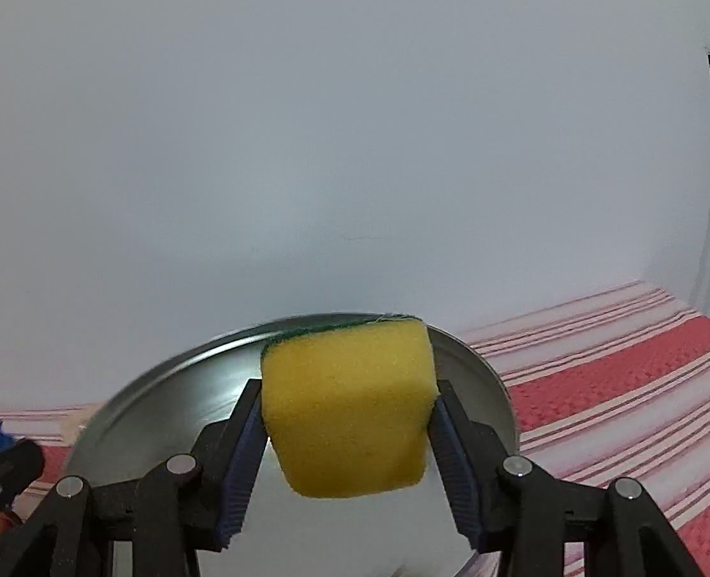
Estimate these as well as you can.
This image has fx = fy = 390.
How much more distant than the point at column 354, row 378 is the point at column 217, row 356? A rough figure will do.
about 176 millimetres
Estimate how far the point at column 502, row 480 lies from the point at column 129, row 135 in the physical scene. A rough figure will do.
about 359 millimetres
distance camera the point at column 502, row 480
A rough figure will do.
about 73 millimetres
So how far away from us is the point at column 42, row 381 in this picture? A rough figure will do.
about 347 millimetres
Tell me the distance from the camera to the point at column 524, row 111. A rough figure will do.
about 332 millimetres
What depth does the camera see the point at column 67, row 67 at? A rough figure will do.
about 247 millimetres
